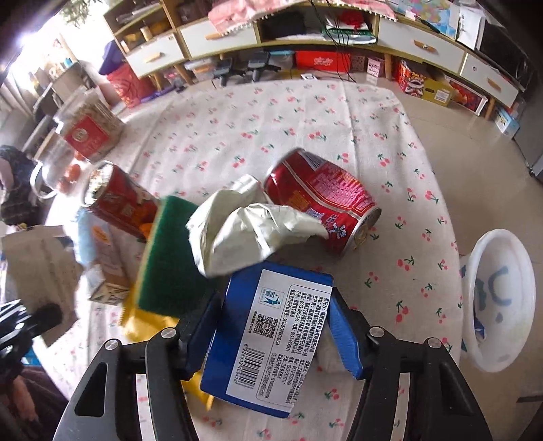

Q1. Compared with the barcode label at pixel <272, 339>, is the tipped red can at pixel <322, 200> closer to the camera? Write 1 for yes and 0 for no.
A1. 0

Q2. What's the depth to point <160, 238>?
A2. around 12.5 centimetres

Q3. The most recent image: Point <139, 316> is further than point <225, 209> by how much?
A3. around 4.3 centimetres

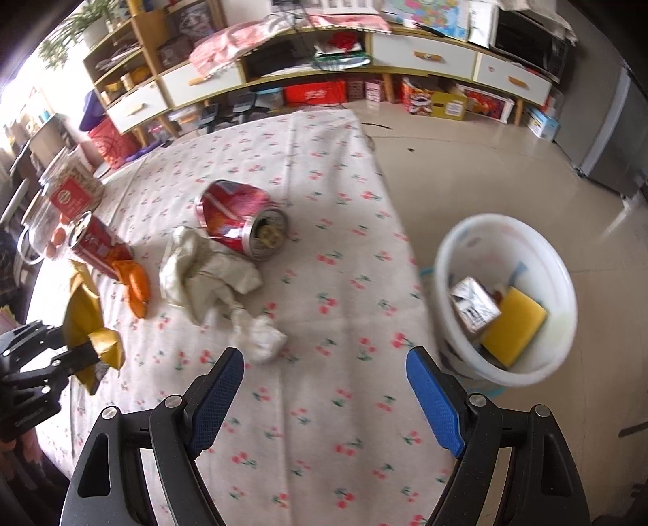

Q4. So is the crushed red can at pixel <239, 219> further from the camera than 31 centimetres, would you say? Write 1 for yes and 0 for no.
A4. 0

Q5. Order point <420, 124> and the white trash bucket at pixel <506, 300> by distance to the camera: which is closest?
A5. the white trash bucket at pixel <506, 300>

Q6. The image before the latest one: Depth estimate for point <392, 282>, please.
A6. around 14.8 centimetres

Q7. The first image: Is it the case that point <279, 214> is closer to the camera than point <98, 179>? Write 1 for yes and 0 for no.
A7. 1

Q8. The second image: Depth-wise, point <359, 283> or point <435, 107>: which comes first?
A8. point <359, 283>

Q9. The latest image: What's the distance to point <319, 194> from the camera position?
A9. around 24.5 centimetres

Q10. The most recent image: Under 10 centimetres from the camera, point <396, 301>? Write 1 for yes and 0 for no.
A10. 0

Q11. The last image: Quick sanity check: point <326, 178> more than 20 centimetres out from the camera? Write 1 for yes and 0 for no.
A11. 1

